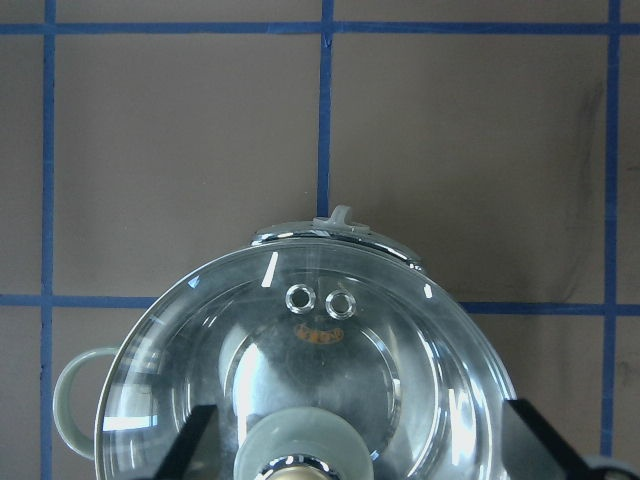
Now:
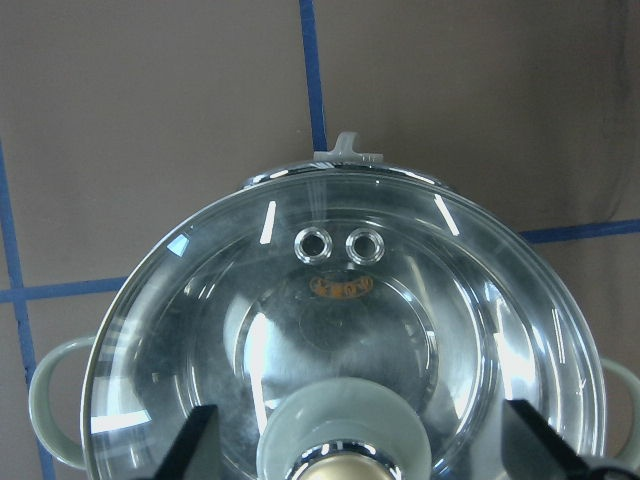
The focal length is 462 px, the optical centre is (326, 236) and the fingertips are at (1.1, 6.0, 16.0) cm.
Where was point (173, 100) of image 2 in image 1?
[203, 153]
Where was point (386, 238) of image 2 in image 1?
[363, 297]
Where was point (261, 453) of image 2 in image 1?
[238, 460]
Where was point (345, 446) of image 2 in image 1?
[305, 459]
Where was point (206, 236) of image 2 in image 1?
[218, 278]
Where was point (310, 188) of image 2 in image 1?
[304, 251]
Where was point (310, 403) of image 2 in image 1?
[283, 424]
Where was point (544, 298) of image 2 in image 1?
[483, 364]
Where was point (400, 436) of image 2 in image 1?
[350, 461]
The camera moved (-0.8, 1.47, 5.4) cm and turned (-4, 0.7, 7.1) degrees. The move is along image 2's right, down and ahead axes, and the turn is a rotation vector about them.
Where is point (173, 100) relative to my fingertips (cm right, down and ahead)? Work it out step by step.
Same point in image 1: (203, 153)
Lens distortion: small
With the camera's turn undone = (203, 153) rotated by (4, -0.7, -7.1) degrees = (184, 136)
Parallax in y = 136 - 100 = 36 px
Pixels from centre = 136 - 236 = -100 px
Depth = (focal length * move down - pixels from centre * move ahead) / parallax = (462 * 1.47 - (-100) * 5.4) / 36 = (679.14 - (-540)) / 36 = 1219.14 / 36 = 33.9 cm
Right of the camera = (x - centre x) * depth / focal length = (173 - 326) * 33.9 / 462 = -11.2 cm
Down from the camera = (y - centre y) * depth / focal length = (100 - 236) * 33.9 / 462 = -10.0 cm
From the fingertips = (right, down, depth) - fingertips = (-11.2, -10.0, 33.9) - (1.1, 6.0, 16.0) = (-12.3, -16.0, 17.9) cm
Between the fingers? no
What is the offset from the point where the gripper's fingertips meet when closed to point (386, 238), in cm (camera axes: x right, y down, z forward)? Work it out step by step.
Same point in image 1: (363, 297)
Lens distortion: small
With the camera's turn undone = (363, 297) rotated by (4, -0.7, -7.1) degrees = (362, 260)
Parallax in x = 362 - 386 = -24 px
Pixels from centre = 362 - 326 = 36 px
Depth = (focal length * move right - pixels from centre * move ahead) / parallax = (462 * (-0.8) - 36 * 5.4) / (-24) = (-369.6 - 194.4) / (-24) = -564 / (-24) = 23.5 cm
Right of the camera = (x - centre x) * depth / focal length = (386 - 326) * 23.5 / 462 = 3.1 cm
Down from the camera = (y - centre y) * depth / focal length = (238 - 236) * 23.5 / 462 = 0.1 cm
From the fingertips = (right, down, depth) - fingertips = (3.1, 0.1, 23.5) - (1.1, 6.0, 16.0) = (2.0, -5.9, 7.5) cm
Between the fingers? no
